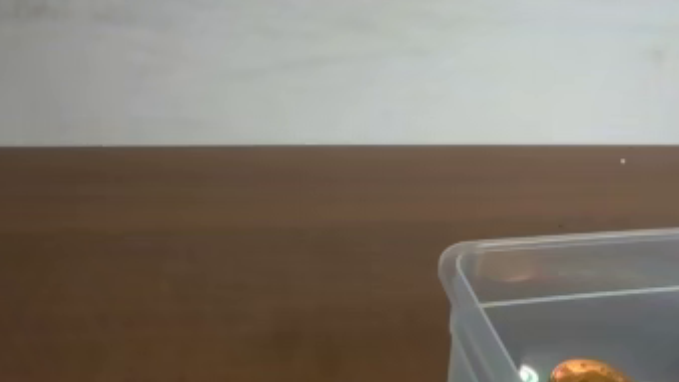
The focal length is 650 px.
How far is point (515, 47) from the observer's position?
0.615 metres

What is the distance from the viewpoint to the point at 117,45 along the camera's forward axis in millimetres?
574

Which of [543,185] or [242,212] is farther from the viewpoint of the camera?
[543,185]

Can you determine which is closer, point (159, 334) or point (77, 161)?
point (159, 334)

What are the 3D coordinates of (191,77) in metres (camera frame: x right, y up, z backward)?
(-0.130, 0.100, -0.594)

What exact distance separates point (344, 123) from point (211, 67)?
0.132m

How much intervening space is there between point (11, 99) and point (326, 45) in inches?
10.88

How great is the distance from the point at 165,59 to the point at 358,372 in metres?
0.350

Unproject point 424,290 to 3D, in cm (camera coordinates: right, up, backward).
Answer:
(5.8, -6.7, -43.3)

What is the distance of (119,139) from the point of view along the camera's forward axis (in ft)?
2.004

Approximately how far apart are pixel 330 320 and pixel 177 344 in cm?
9.1

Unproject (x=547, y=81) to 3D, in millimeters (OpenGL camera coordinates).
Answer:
(205, 107, -634)

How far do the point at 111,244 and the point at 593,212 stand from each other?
0.383m

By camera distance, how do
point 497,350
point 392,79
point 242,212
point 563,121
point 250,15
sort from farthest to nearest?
point 563,121 > point 392,79 > point 250,15 > point 242,212 > point 497,350

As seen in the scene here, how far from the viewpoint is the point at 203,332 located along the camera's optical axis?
0.387 meters

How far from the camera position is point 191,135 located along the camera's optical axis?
0.618 metres

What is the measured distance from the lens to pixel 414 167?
0.603 metres

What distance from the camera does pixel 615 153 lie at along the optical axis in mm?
654

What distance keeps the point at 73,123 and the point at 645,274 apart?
0.492 m

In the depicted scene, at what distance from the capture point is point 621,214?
1.782ft

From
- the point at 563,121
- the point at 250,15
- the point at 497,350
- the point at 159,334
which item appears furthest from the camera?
the point at 563,121

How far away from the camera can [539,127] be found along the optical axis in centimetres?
65.5

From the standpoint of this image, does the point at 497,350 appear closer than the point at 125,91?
Yes
